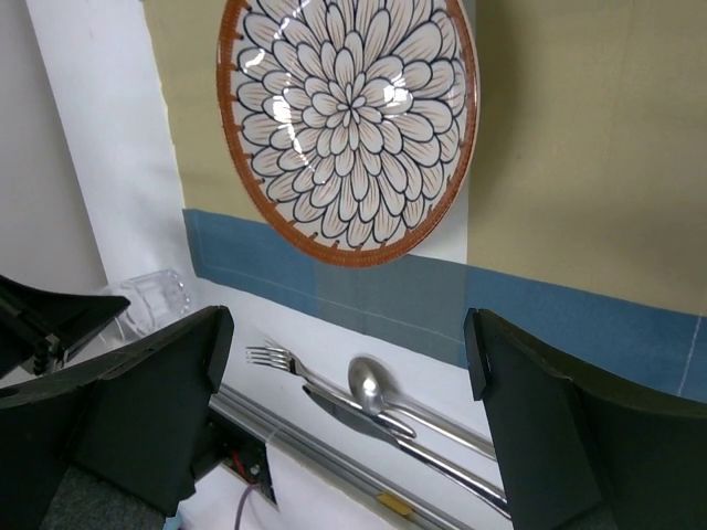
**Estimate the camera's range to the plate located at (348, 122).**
29.2 centimeters.

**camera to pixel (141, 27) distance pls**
40.6 centimeters.

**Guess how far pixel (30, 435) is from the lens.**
6.5 centimeters.

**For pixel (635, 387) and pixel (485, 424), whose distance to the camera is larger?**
Pixel (485, 424).

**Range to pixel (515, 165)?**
24.0 centimeters.

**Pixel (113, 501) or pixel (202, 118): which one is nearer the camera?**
Pixel (113, 501).

